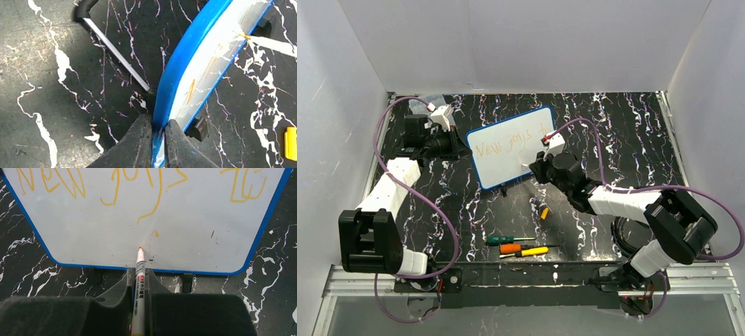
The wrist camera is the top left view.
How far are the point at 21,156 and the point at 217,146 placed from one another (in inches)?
7.79

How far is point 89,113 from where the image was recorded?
28.7cm

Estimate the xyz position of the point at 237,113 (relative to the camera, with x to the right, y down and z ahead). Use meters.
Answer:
(0.103, 0.034, 0.365)

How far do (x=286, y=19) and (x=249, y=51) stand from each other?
0.082 meters

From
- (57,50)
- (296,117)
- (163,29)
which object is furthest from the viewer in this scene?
(296,117)

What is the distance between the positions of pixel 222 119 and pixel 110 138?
13.2 centimetres

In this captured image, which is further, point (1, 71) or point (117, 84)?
point (117, 84)

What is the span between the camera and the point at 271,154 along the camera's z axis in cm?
38.8

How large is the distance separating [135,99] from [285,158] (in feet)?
0.719

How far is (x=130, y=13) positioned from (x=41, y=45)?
87mm

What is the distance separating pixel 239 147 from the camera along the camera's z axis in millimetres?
364

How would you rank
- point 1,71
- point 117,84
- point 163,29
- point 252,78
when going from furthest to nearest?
point 252,78, point 163,29, point 117,84, point 1,71

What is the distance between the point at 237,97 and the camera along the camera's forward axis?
0.366m

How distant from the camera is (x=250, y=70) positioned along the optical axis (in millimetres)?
376

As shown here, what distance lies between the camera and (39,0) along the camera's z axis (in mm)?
272

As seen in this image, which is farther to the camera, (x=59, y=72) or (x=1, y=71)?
(x=59, y=72)

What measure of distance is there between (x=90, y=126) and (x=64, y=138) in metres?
0.024

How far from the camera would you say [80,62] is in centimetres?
28.5

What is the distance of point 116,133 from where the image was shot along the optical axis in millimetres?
298

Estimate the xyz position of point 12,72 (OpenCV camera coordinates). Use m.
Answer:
(-0.108, -0.009, 0.260)

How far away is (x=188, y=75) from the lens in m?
0.122

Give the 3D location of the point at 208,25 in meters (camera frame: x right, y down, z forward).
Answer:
(0.018, -0.017, 0.094)
